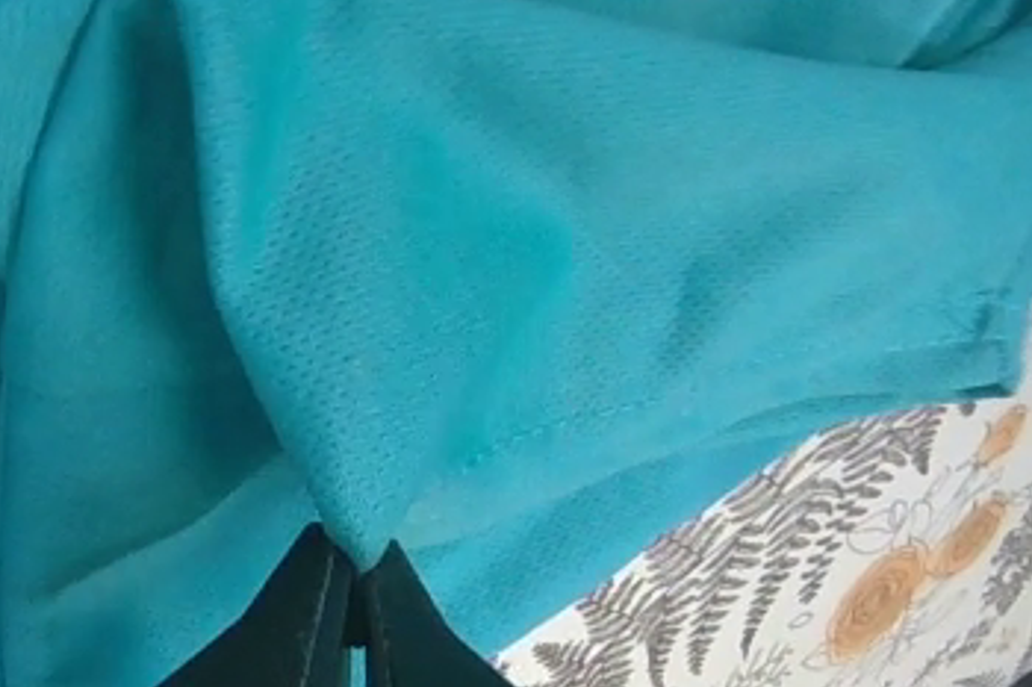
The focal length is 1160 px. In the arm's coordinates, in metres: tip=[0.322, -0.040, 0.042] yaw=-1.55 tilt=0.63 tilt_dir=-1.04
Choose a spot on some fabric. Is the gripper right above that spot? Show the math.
Fabric: at (78, 145)
Going straight down, the gripper lands at: (298, 501)
Error right in the image ≈ -0.021 m
Error up in the image ≈ 0.052 m
Image right, in the arm's axes = (cos(yaw), sin(yaw)) = (cos(-1.55), sin(-1.55)) = (0.021, -1.000)
Image up, in the arm's axes = (-sin(yaw), cos(yaw)) = (1.000, 0.021)
Move = error right × image right + error up × image up = -0.021 × (0.021, -1.000) + 0.052 × (1.000, 0.021) = (0.052, 0.022) m
Target = tip + move = (0.322, -0.040) + (0.052, 0.022) = (0.374, -0.018) m
Length of the move = √(0.052² + 0.022²) = 0.056 m
Lined up (within 0.02 m)? 0.056 ≥ 0.02, so no
